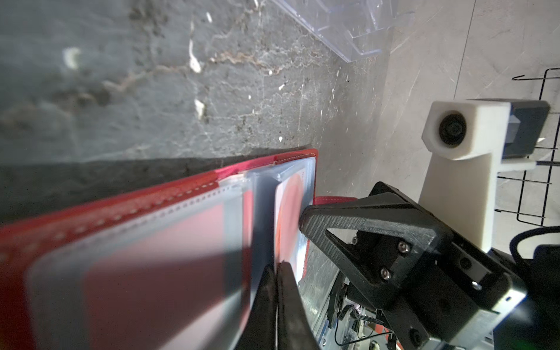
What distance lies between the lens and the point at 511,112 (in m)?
0.105

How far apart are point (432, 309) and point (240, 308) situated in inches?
4.52

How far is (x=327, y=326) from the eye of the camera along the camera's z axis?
1.140ft

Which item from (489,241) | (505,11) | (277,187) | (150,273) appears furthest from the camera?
(505,11)

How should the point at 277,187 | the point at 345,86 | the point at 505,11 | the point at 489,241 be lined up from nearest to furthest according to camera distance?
the point at 277,187 → the point at 489,241 → the point at 345,86 → the point at 505,11

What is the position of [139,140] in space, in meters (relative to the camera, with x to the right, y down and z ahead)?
(-0.036, -0.008, 0.051)

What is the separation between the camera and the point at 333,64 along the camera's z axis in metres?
0.167

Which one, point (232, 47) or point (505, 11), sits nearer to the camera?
point (232, 47)

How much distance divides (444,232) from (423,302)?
0.043 m

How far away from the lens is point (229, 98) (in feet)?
0.243

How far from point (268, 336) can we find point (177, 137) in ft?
0.214

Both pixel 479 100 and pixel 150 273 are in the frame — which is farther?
pixel 479 100

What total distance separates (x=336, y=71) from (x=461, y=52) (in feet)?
2.025

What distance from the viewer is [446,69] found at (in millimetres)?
553

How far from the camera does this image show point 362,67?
0.896ft

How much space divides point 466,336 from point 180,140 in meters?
0.165

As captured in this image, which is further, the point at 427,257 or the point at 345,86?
the point at 345,86

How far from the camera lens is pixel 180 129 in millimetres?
60

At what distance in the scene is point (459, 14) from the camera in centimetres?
52.3

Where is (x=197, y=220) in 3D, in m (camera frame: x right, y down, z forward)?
(-0.030, 0.015, 0.073)

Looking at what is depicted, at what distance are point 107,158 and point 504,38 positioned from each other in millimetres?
820

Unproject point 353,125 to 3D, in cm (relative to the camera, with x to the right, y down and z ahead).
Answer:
(10.7, -6.8, 28.4)

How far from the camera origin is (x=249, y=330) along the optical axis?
0.067 metres
